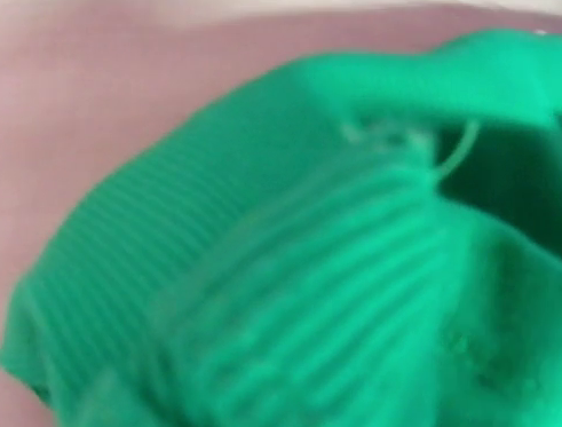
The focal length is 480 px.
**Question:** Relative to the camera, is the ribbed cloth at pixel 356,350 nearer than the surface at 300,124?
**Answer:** yes

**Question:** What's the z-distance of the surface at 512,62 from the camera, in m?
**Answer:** 0.093 meters

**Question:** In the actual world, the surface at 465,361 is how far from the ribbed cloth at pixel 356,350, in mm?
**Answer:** 32 millimeters

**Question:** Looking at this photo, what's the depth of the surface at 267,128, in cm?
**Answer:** 7.4 centimeters

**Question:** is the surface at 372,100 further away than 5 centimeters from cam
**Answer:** yes

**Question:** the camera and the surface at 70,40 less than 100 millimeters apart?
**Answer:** yes

